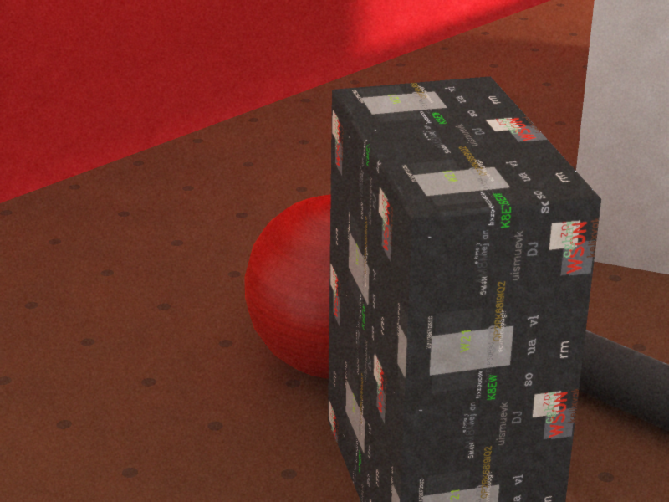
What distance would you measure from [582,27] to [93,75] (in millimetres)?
361

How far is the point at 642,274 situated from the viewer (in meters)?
0.680

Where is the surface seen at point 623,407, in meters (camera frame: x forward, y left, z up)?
(0.568, -0.118, -0.064)

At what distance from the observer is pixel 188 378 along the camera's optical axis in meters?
0.596

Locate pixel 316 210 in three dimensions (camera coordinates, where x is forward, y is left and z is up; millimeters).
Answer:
(574, 7, 17)

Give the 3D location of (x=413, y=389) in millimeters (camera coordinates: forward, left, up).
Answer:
(444, -25, -44)

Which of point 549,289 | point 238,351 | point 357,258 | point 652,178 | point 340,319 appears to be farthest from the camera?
point 652,178

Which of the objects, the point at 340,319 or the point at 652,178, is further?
the point at 652,178

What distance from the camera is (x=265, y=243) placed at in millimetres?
574

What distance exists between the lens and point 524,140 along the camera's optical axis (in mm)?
461

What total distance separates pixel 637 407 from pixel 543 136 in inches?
5.93

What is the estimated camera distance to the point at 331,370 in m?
0.552

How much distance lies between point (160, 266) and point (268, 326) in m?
0.127

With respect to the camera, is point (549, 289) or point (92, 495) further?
point (92, 495)

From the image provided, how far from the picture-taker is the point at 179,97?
88.5 cm

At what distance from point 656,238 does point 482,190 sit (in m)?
0.268

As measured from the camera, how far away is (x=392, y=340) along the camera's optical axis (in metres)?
0.451

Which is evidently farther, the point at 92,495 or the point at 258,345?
the point at 258,345

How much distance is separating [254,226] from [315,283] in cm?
17.0

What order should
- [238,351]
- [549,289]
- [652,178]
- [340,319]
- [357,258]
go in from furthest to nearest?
[652,178] → [238,351] → [340,319] → [357,258] → [549,289]

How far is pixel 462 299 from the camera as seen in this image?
43.2cm

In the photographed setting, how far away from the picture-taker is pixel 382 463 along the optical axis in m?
0.483

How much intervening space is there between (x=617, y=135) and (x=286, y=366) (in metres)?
0.194
